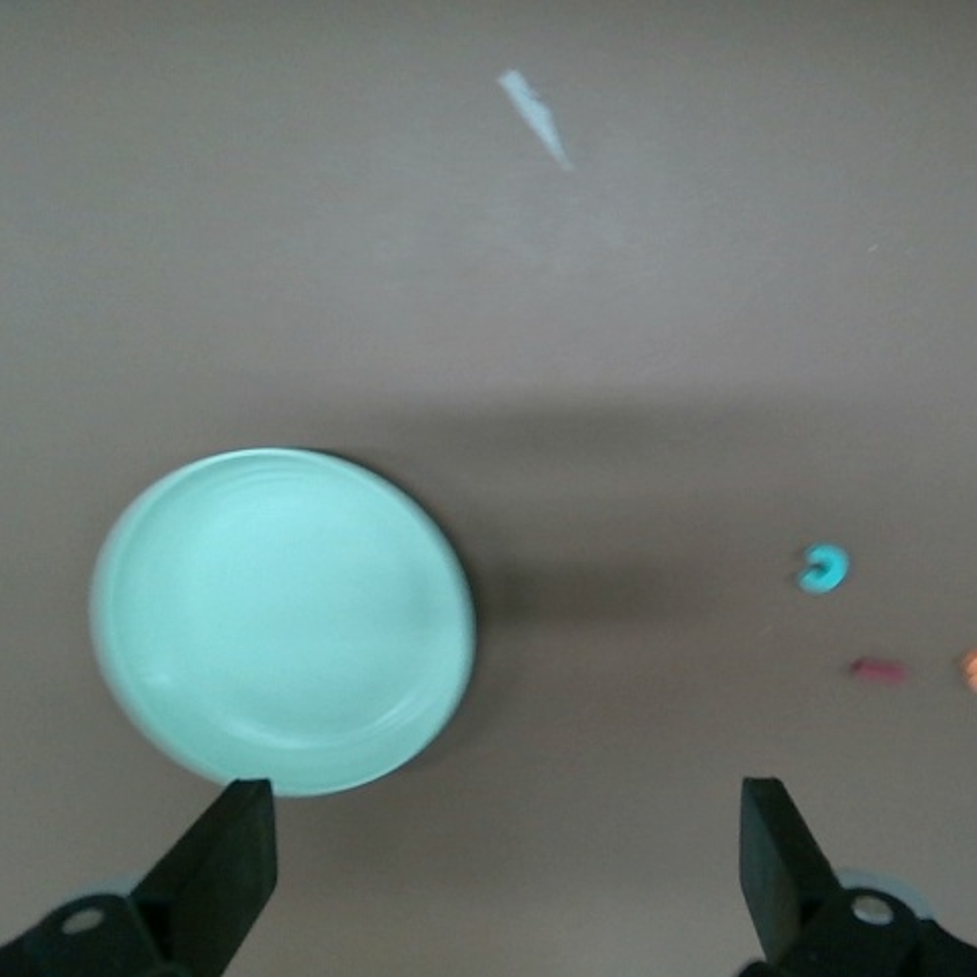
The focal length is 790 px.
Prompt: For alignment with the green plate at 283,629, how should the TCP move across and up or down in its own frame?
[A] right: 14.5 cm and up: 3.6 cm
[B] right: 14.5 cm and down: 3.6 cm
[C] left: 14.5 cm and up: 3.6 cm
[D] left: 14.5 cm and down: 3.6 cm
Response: D

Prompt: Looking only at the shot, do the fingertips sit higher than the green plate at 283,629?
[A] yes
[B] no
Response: B

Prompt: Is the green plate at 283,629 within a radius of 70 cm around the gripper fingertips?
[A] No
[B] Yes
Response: B

